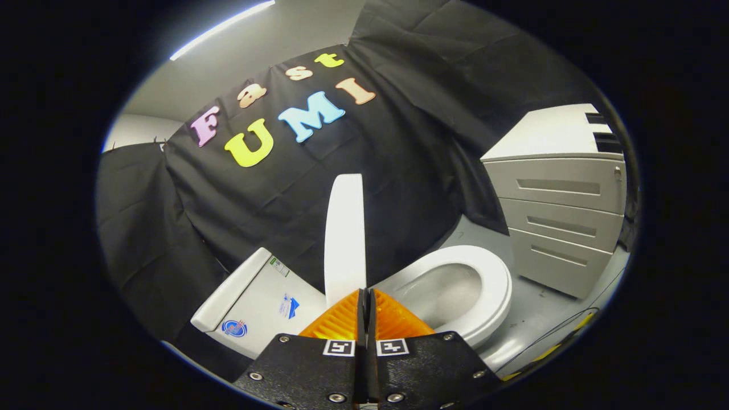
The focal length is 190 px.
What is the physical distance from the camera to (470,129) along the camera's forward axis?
0.778 meters

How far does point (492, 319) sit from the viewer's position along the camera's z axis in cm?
21.2

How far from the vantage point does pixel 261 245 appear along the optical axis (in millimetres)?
950

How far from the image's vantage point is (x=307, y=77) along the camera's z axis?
98.3 cm

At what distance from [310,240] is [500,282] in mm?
951

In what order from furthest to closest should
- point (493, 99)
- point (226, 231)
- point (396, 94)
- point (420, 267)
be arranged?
point (396, 94), point (226, 231), point (493, 99), point (420, 267)

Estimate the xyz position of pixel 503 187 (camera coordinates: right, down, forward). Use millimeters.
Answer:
(327, -72, 370)

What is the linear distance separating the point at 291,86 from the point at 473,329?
1661 mm

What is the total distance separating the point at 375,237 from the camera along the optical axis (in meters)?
1.074

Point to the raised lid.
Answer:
(345,234)

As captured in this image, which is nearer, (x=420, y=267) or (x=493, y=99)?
(x=420, y=267)

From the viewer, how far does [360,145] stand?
105.4 centimetres

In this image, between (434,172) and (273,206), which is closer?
(273,206)

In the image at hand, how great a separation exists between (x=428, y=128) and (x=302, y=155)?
31.21 inches

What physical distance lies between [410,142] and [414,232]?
0.660 metres

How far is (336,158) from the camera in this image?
1030 mm

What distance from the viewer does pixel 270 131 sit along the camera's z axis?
96.3 cm

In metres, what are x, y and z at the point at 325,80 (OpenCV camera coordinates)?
(-0.329, -1.113, 1.003)
